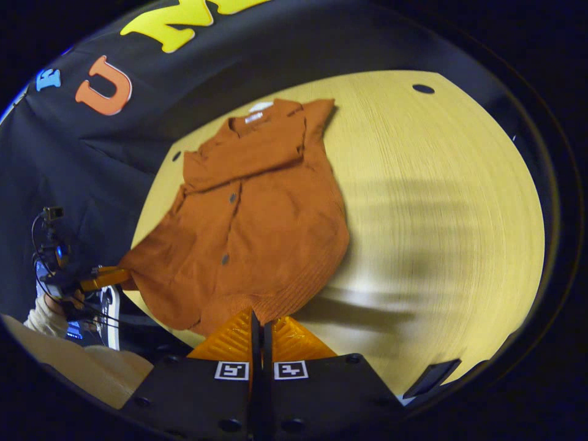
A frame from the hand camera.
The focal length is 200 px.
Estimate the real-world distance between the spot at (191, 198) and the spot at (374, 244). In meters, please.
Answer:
About 0.351 m.
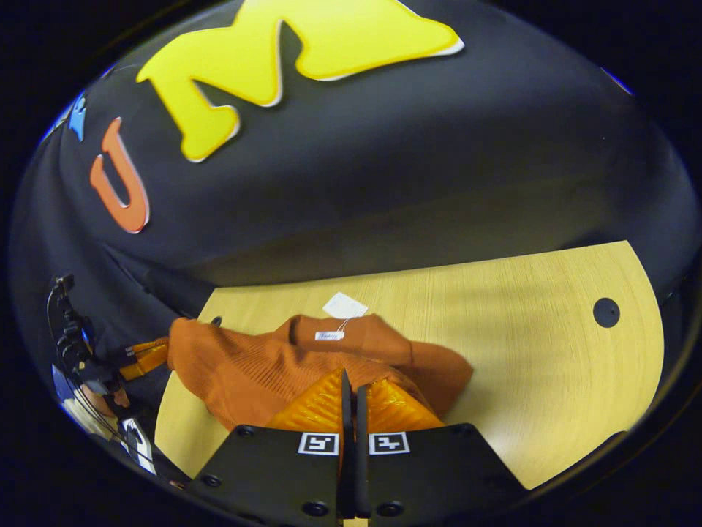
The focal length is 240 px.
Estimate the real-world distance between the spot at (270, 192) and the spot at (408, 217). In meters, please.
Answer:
About 0.182 m.
